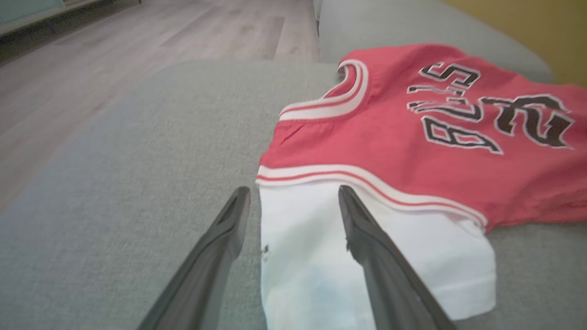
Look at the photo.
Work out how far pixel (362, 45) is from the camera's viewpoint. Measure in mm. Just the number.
559
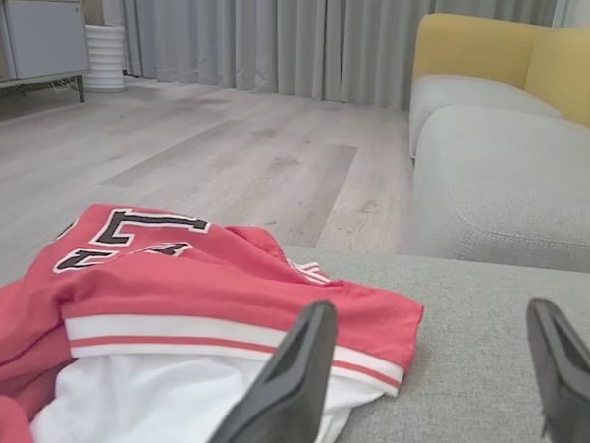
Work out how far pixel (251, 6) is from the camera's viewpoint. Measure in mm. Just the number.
3645
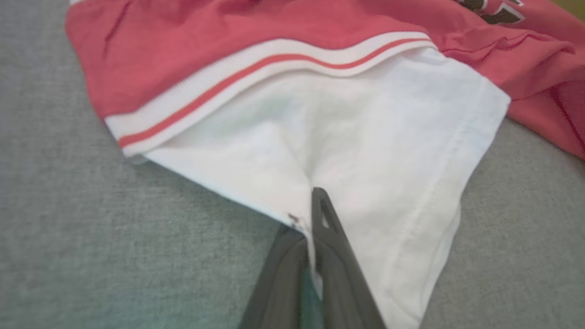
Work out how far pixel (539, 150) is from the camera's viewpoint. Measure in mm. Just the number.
157
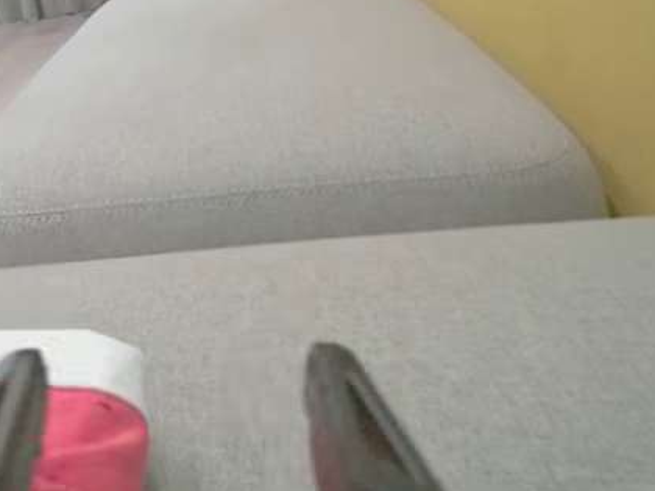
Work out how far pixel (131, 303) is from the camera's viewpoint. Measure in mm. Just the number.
347
